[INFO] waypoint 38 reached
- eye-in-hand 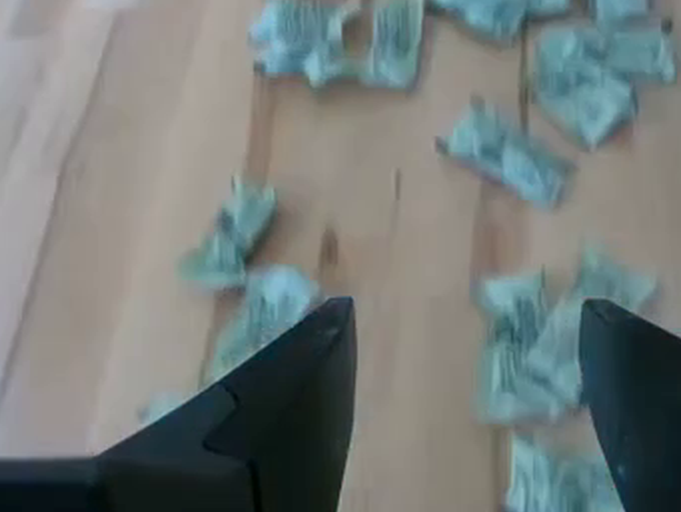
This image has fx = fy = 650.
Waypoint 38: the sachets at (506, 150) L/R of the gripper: Right.
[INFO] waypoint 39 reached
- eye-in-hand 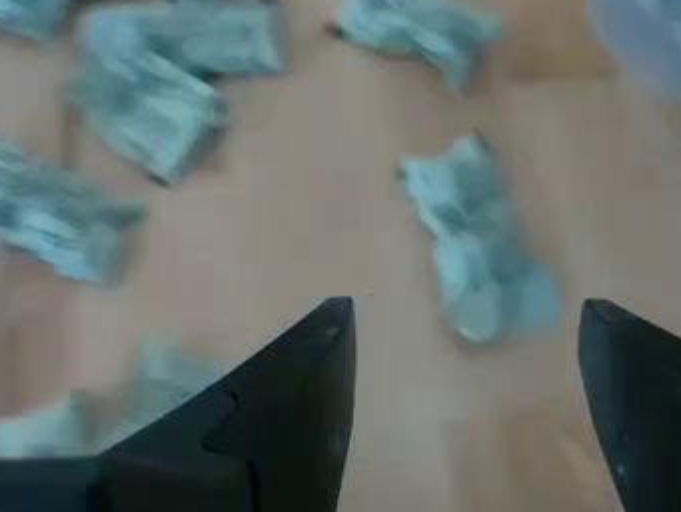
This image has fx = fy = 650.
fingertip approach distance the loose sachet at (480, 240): 6.0 centimeters.
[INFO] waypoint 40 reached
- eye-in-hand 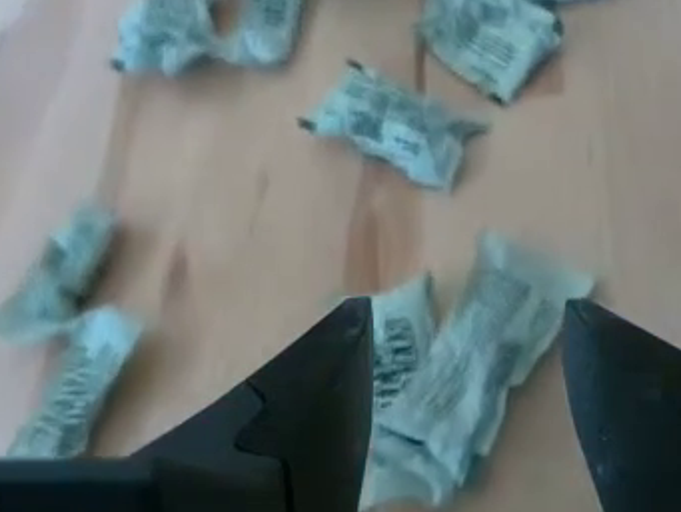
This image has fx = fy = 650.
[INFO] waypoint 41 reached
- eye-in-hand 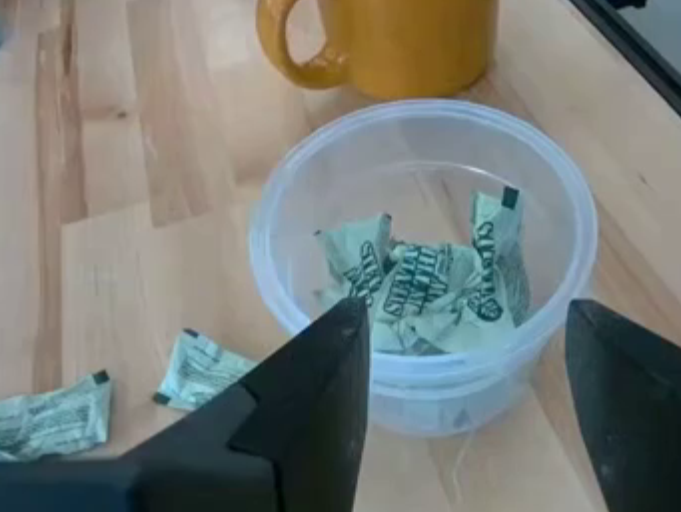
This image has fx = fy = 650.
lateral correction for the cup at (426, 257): 0.5 centimeters to the left.
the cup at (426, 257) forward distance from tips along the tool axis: 10.0 centimeters.
